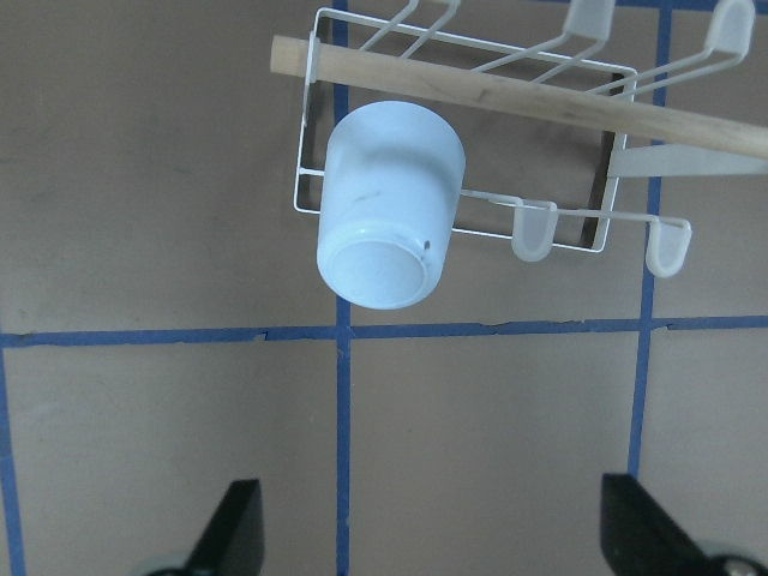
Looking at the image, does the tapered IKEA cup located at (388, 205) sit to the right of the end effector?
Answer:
no
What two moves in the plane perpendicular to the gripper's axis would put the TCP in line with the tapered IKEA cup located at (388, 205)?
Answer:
The gripper should go 0.012 m left and 0.087 m up.
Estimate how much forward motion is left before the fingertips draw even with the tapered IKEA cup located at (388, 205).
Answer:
0.091 m more.
